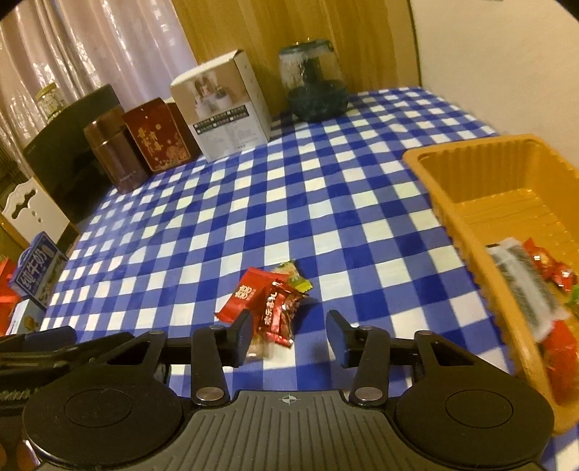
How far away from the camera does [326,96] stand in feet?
1.48

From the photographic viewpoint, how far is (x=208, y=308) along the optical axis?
0.27 meters

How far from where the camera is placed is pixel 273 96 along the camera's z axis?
0.55 metres

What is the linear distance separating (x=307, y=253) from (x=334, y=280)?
0.05 metres

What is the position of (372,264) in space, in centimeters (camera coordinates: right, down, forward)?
(7.9, 1.3, 24.6)

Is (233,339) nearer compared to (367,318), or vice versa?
(233,339)

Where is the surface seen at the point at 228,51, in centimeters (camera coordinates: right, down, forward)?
(-12.8, -42.8, 45.6)

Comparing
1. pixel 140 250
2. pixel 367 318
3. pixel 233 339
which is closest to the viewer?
pixel 233 339

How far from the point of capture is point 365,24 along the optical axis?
0.42 metres

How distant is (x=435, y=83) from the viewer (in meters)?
0.47

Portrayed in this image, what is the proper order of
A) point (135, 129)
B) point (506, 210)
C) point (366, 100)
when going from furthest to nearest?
point (366, 100), point (135, 129), point (506, 210)

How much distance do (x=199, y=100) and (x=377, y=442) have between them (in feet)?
1.69

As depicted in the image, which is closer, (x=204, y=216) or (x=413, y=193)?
(x=413, y=193)

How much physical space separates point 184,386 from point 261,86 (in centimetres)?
58.3

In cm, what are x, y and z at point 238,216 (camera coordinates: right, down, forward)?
(-6.7, -4.6, 35.7)

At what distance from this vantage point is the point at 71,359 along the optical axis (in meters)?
0.09

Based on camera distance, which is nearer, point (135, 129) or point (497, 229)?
point (497, 229)

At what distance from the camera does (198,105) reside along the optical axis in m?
0.42

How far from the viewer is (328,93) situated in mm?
447

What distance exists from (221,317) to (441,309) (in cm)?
19.1

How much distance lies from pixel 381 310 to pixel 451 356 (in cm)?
14.5

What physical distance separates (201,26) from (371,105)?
1.333 ft

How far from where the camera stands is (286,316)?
220 mm
